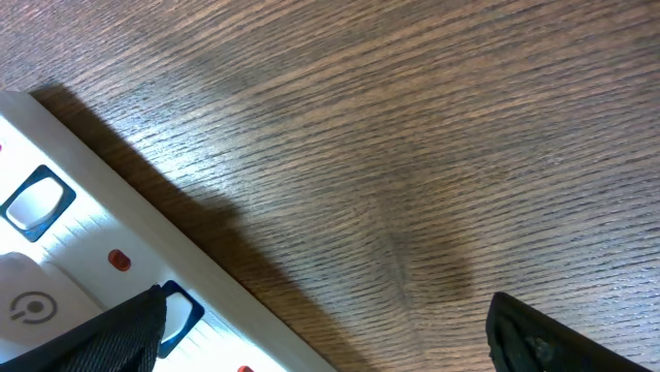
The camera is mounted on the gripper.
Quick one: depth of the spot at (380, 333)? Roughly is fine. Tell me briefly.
The depth is 5 inches.
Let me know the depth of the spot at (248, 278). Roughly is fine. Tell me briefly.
Close to 5 inches.
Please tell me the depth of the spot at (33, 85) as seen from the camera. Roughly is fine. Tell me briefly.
The camera is 5 inches from the spot at (33, 85).
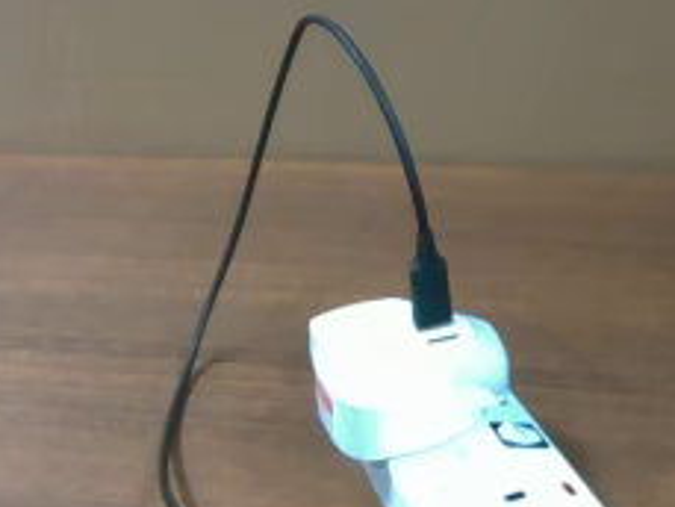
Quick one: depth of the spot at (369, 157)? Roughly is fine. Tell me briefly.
The depth is 26 inches.
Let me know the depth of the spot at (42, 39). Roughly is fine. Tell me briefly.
Close to 25 inches.
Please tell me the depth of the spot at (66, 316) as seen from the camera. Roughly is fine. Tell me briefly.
The camera is 19 inches from the spot at (66, 316).
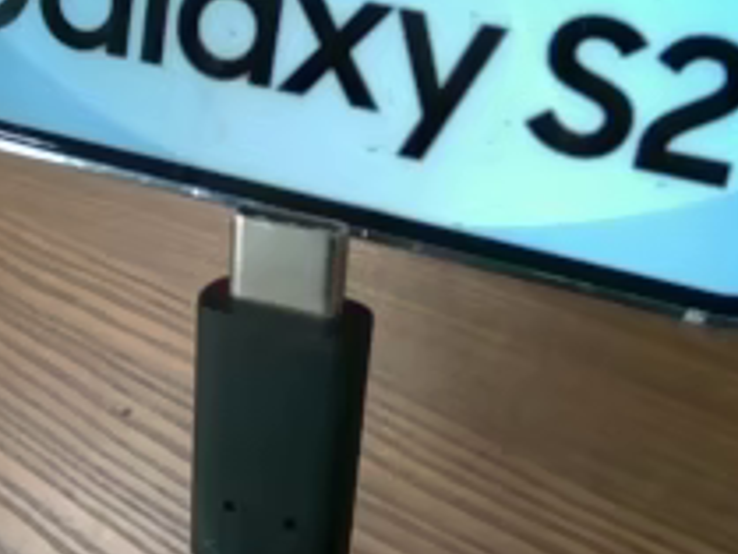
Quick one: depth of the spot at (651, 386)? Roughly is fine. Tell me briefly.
The depth is 13 inches.
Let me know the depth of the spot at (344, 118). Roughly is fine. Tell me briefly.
Close to 3 inches.
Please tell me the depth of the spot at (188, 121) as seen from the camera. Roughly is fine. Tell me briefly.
The camera is 3 inches from the spot at (188, 121).
